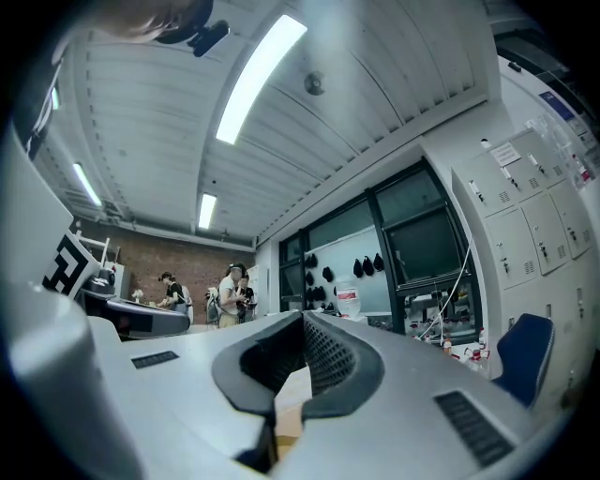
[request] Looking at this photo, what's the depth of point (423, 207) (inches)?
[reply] 69 in
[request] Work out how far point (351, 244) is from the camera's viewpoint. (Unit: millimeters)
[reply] 2799 mm
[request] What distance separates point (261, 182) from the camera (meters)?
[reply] 2.88 m
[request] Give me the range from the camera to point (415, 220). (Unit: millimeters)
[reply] 1901 mm
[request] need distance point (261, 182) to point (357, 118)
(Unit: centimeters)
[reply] 219 cm
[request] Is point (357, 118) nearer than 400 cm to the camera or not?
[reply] Yes
